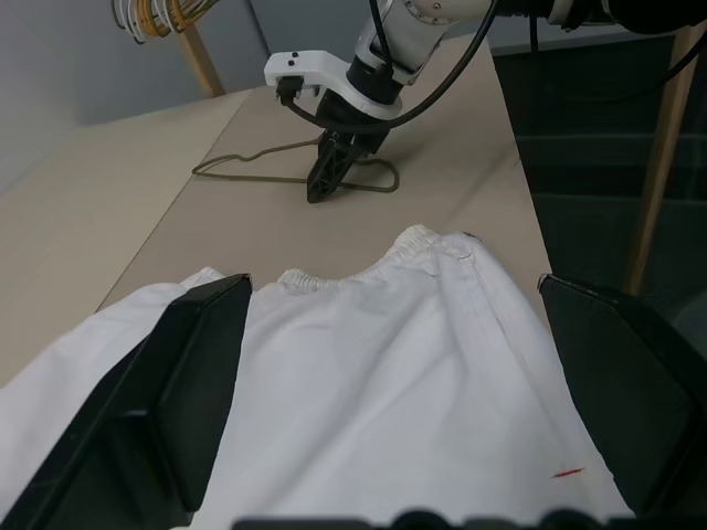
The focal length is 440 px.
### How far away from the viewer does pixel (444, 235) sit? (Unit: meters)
About 0.314m.

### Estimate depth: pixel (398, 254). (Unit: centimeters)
About 32.3cm.

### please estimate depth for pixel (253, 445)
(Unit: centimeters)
About 23.3cm.

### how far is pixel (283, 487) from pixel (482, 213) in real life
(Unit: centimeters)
About 23.8cm.

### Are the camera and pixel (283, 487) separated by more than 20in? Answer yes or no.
No.

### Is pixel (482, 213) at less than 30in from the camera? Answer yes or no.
Yes.

